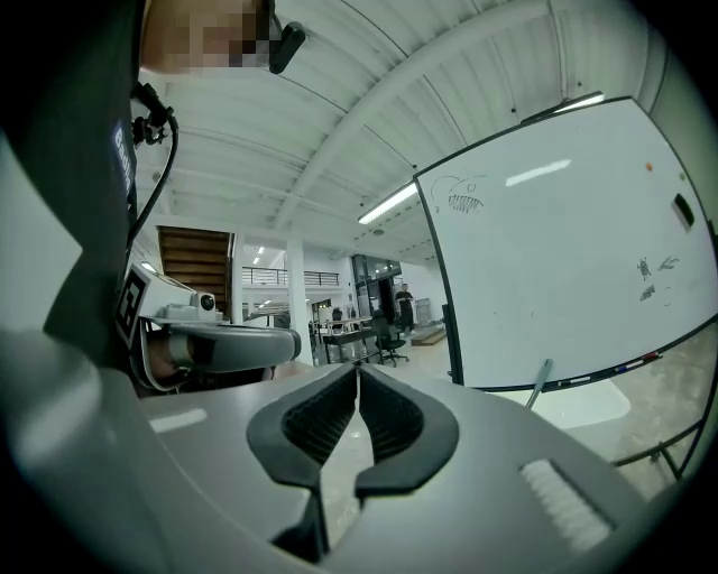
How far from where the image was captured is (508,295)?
0.422 metres

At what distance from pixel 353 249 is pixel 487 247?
3.457 m

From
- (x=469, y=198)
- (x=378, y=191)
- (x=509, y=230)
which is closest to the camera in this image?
(x=509, y=230)

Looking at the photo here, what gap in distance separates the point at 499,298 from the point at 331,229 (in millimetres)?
3179

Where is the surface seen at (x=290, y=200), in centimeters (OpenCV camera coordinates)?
(-92.9, -105.6, 204.9)

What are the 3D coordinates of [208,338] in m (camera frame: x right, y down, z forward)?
(-0.105, 0.041, 0.090)

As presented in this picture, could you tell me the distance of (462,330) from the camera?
1.685ft

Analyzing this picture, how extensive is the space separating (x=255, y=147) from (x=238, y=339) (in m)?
2.065

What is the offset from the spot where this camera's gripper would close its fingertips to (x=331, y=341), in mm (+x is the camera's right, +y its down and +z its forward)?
(-464, 992, 2612)

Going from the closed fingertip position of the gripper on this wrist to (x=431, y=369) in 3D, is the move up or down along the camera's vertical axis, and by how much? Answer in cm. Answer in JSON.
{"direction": "down", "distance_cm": 154.3}

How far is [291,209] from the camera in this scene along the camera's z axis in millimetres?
2182

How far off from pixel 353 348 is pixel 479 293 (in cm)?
281.8

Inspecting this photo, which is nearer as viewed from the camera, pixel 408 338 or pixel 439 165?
pixel 439 165

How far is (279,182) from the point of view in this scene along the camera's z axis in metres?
1.860

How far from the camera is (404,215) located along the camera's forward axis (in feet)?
9.724

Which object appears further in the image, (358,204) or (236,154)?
(358,204)

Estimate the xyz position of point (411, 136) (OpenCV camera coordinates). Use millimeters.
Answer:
(557, -1547, 1466)

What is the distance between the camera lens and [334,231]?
10.995 feet

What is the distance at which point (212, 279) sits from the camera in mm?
2675

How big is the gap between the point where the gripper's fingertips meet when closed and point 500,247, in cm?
58.9

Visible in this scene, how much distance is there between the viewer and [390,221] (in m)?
3.170

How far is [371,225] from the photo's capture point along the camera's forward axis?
11.001 feet

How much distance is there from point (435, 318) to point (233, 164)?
5753 mm

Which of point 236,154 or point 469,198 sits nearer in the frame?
point 469,198

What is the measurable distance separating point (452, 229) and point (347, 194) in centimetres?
214.2

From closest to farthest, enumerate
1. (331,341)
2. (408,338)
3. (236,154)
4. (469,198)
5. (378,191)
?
1. (469,198)
2. (236,154)
3. (378,191)
4. (331,341)
5. (408,338)

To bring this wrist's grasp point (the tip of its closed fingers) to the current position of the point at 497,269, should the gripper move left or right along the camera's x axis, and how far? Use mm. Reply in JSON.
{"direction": "right", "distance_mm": 444}
